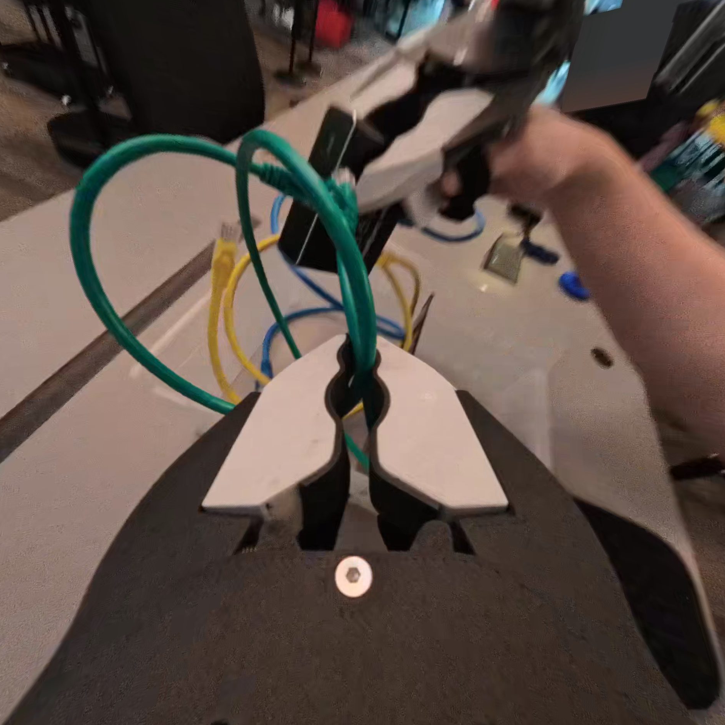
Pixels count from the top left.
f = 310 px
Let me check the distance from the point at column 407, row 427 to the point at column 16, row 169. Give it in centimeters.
196.0 centimetres
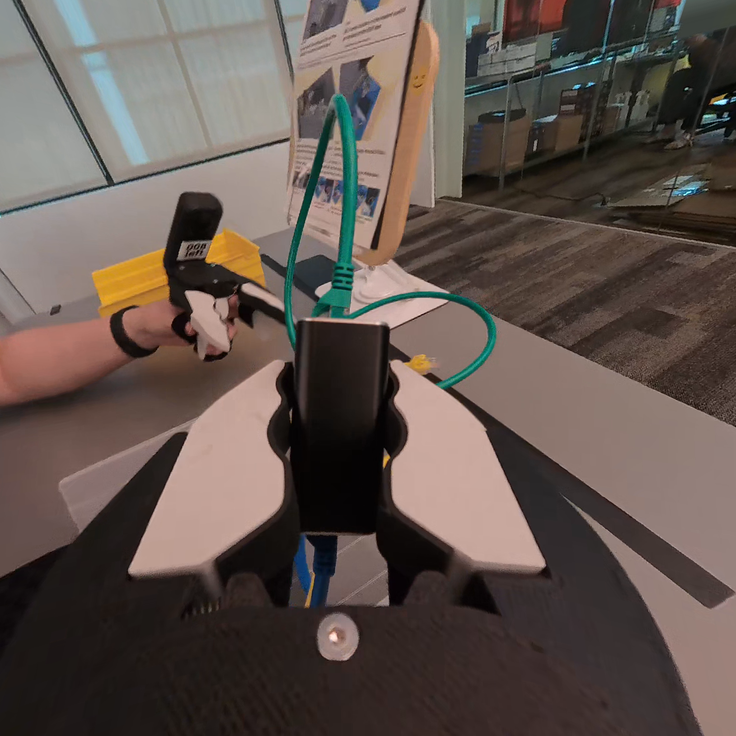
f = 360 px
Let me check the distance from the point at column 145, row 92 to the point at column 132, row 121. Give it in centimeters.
20.4 centimetres
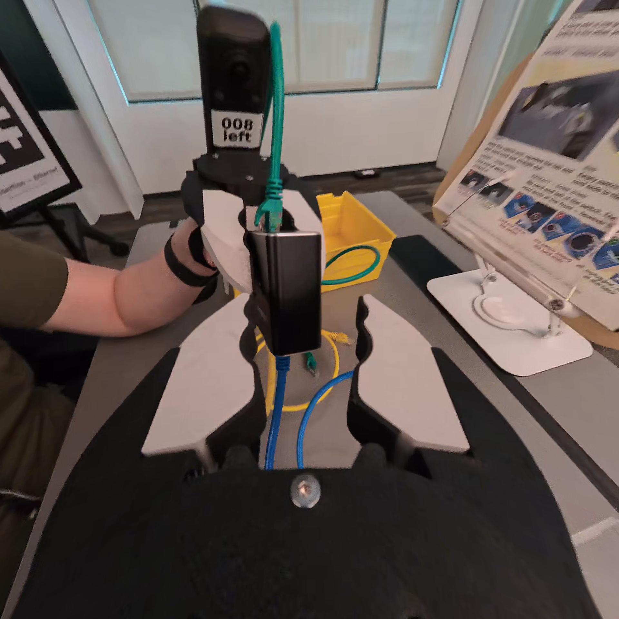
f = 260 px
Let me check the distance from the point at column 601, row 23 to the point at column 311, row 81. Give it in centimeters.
281.1 centimetres
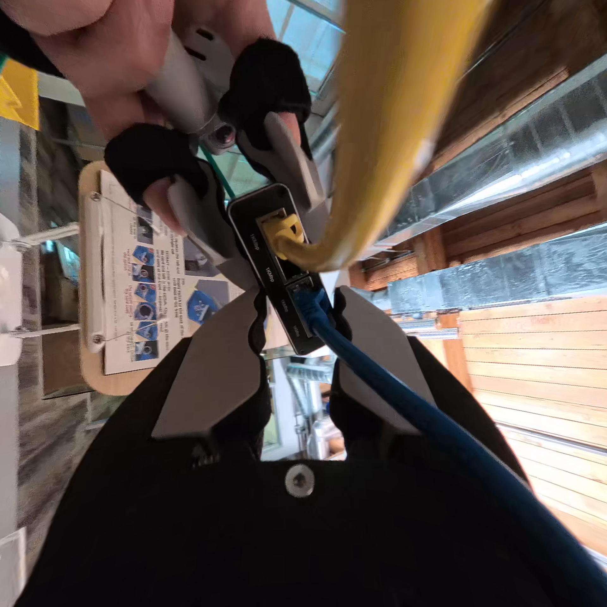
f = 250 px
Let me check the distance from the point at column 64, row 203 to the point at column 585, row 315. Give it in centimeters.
487.4 centimetres
